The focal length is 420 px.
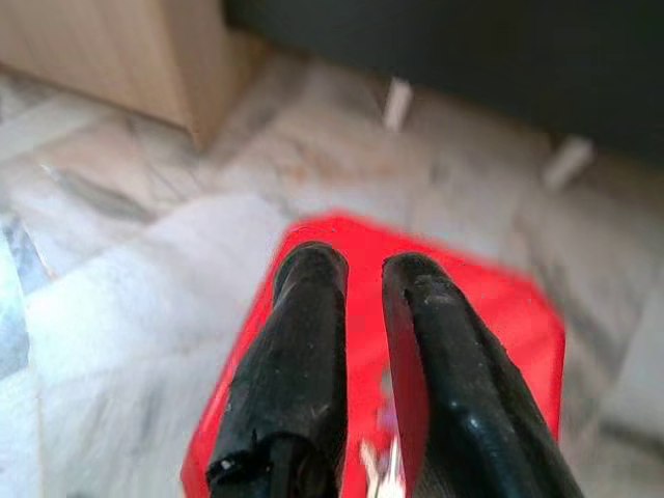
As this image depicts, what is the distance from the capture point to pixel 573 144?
832mm

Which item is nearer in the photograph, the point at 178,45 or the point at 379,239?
the point at 379,239

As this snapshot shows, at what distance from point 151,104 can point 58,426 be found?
1.946 ft

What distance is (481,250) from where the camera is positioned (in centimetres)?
85.8

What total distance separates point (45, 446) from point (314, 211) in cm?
60.9

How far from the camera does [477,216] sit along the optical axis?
89.2cm

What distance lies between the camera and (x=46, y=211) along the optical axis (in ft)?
2.73

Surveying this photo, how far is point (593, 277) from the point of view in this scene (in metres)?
0.86

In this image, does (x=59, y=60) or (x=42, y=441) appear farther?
(x=59, y=60)

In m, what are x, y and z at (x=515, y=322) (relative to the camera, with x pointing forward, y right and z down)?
(0.348, 0.157, 0.068)

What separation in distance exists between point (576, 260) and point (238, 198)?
2.371ft

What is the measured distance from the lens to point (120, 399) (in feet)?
2.26

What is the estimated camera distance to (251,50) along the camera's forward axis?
93.1cm

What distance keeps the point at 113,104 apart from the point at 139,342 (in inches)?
19.59

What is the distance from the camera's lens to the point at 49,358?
709 mm

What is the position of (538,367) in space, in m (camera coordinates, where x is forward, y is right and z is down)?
(0.333, 0.170, 0.102)

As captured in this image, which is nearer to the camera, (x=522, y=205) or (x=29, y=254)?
(x=29, y=254)

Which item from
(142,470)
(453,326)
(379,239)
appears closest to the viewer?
(453,326)

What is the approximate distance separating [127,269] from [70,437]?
0.959 feet

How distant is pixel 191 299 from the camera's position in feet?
2.54

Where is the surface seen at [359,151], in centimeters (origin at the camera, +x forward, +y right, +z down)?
(94.4, 6.9, -20.4)

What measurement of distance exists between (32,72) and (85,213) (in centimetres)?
32.1

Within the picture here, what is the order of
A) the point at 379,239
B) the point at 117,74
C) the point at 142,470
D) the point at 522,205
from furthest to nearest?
1. the point at 522,205
2. the point at 117,74
3. the point at 142,470
4. the point at 379,239
